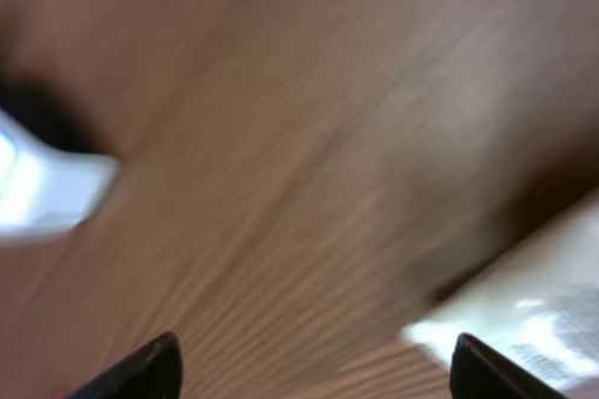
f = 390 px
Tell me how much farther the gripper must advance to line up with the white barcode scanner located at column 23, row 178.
17.7 centimeters.
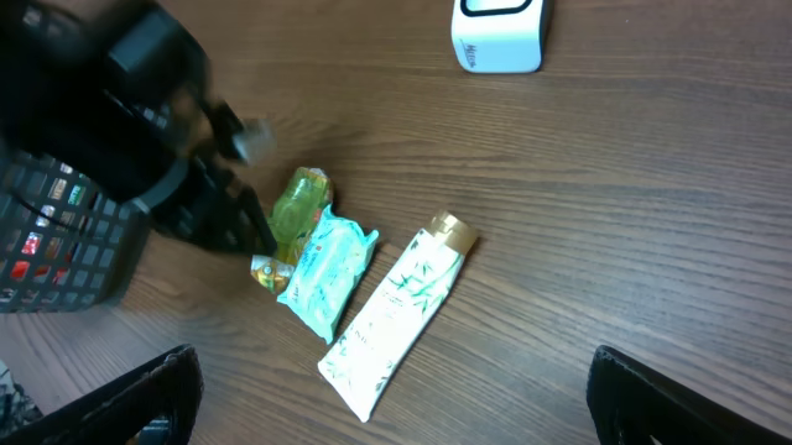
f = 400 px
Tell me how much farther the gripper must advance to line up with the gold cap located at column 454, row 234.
25.6 centimeters.
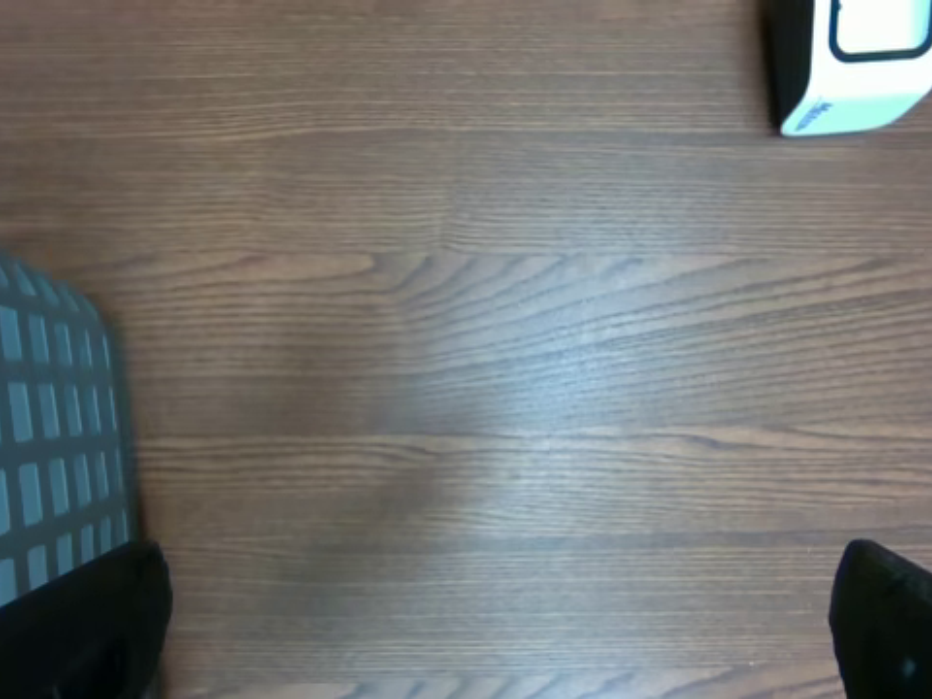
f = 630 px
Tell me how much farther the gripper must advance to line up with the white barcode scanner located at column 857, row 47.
36.9 centimeters.
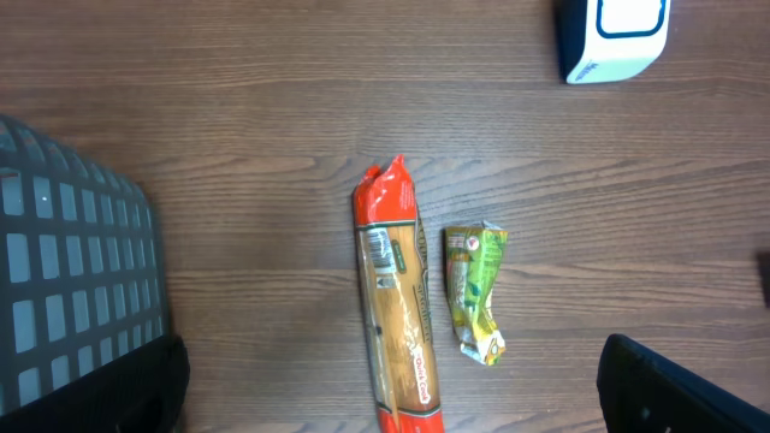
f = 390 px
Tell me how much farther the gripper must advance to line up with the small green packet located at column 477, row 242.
25.9 centimeters.
